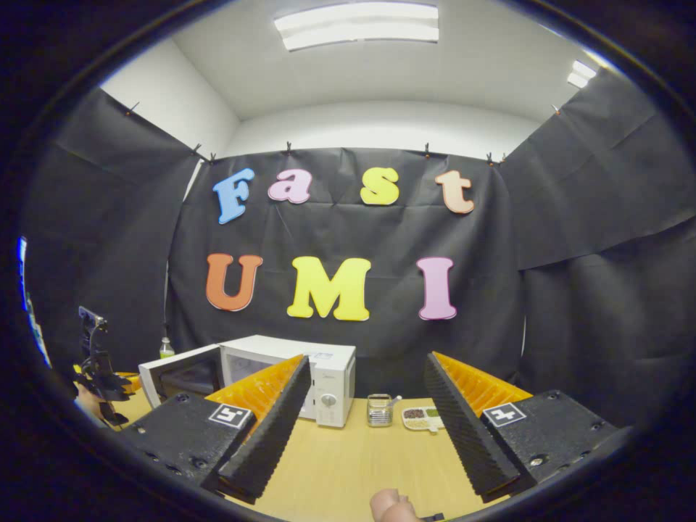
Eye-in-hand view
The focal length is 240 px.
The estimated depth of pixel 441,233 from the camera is 101.0 centimeters.
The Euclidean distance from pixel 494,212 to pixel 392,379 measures 103.7 centimeters.
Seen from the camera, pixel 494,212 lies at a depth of 99.2 centimeters.
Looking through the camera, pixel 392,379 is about 86.5 centimeters away.
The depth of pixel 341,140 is 140.9 centimeters.
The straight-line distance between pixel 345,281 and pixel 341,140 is 112.3 centimeters.
